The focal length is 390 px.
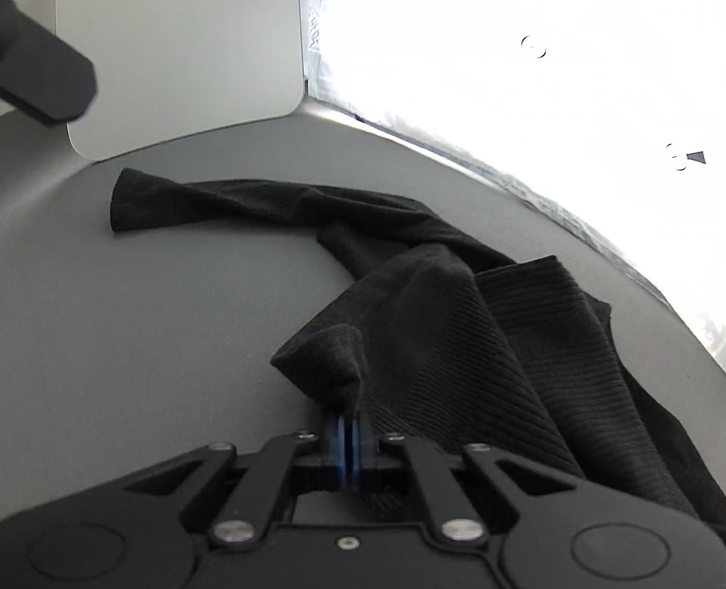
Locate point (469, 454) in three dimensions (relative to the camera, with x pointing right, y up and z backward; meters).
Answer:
(0.025, -0.037, -0.084)

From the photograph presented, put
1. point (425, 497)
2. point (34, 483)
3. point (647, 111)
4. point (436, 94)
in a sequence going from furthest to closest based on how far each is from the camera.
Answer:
1. point (436, 94)
2. point (647, 111)
3. point (34, 483)
4. point (425, 497)

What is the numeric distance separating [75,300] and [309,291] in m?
0.18

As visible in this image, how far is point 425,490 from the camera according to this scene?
0.222ft

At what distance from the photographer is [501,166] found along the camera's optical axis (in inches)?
18.59

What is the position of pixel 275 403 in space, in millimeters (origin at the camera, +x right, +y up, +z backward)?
(-47, -58, -201)

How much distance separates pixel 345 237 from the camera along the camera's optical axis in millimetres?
292

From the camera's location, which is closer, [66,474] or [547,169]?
[66,474]

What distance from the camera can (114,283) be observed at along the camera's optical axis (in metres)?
0.25

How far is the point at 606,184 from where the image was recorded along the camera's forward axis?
0.37 meters

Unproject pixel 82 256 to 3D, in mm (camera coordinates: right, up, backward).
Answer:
(-241, 37, -273)

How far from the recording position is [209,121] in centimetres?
49.4

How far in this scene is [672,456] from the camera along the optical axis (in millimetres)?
168

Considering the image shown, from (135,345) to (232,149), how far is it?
0.31 m

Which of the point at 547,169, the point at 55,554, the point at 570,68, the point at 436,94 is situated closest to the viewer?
the point at 55,554

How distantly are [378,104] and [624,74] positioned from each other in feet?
1.23

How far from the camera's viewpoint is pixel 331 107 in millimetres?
599

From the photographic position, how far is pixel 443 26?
0.44 meters

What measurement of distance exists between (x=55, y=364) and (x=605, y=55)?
558 mm

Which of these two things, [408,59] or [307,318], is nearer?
[307,318]

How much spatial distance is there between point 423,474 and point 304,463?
3.1 centimetres

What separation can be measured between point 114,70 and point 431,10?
43.8cm
